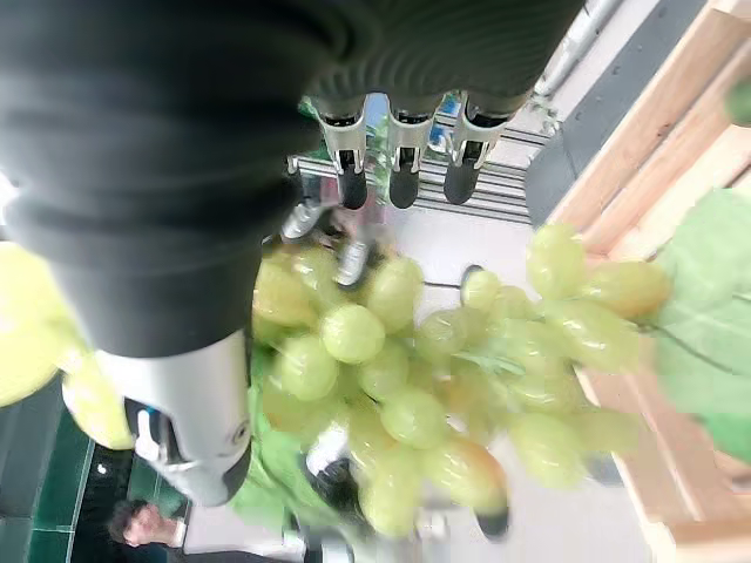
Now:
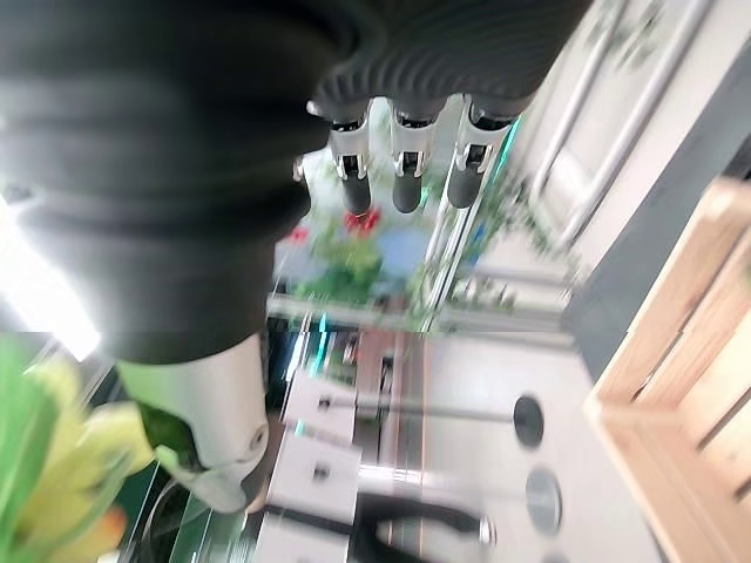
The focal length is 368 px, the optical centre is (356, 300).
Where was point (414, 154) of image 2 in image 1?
on the gripper
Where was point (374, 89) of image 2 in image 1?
on the gripper
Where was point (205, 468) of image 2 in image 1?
on the gripper
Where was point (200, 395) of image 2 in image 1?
on the gripper
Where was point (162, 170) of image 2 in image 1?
on the gripper
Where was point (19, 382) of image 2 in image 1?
out of view
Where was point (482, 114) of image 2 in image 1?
on the gripper
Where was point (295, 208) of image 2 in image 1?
on the gripper
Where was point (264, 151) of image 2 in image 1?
on the gripper
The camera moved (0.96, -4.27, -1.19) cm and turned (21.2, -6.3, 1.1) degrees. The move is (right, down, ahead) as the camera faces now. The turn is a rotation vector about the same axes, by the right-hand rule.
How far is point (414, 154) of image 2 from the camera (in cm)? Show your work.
In image 1: it moves with the camera, so can't triangulate
Depth by eye ≈ 16.7 cm
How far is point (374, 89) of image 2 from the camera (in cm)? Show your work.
In image 1: it moves with the camera, so can't triangulate
Depth by eye ≈ 7.3 cm
